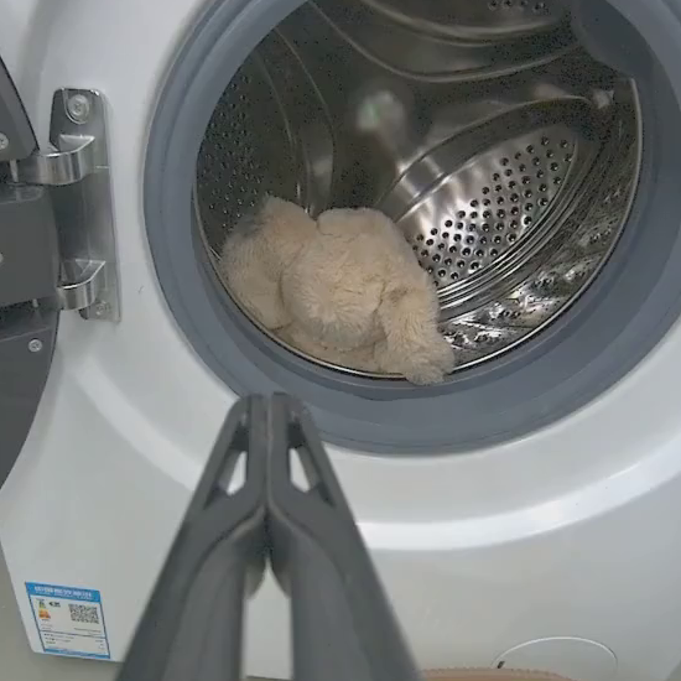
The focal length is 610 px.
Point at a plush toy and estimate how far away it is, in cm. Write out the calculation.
Pixel: (323, 275)
Opposite edges: (325, 361), (360, 209)
Size in pixels = sqrt((360 - 325)^2 + (361 - 209)^2) = 156 px
Actual size: about 12.7 cm
Depth = focal length * actual size / size in pixels = 610 * 12.7 / 156 = 49.7 cm
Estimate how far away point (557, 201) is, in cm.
72.1
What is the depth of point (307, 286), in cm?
48.7
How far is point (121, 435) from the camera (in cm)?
43.7
